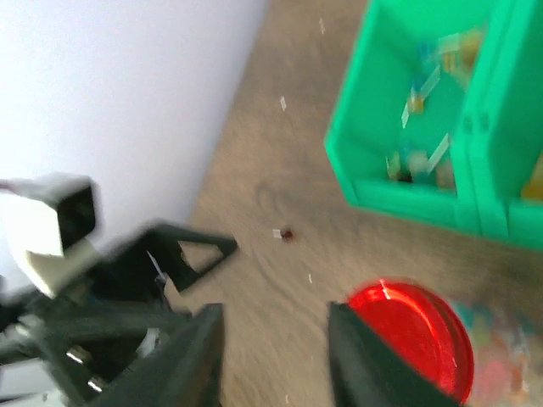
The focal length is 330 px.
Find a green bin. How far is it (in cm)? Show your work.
Location: (507, 144)
Endpoints: (506, 33), (506, 242)
Size in the image = 242 - 33 = 209 px
Physical size ≈ 12.1 cm
Depth = focal length × physical size / size in the image = 330 × 12.1 / 209 = 19.1 cm
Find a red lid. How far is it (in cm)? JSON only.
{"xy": [416, 322], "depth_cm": 14.2}
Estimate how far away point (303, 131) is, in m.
0.453
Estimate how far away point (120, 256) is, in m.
0.243
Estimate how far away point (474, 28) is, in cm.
27.0
